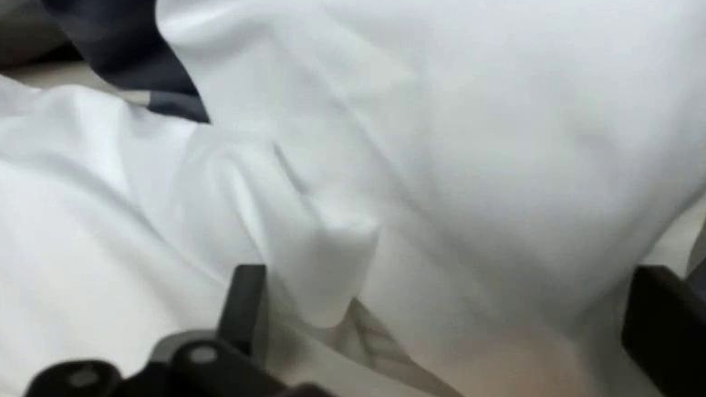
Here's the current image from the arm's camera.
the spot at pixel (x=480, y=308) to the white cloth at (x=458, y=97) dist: 4.7 cm
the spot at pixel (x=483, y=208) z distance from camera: 13.7 cm
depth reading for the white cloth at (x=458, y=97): 13.6 cm
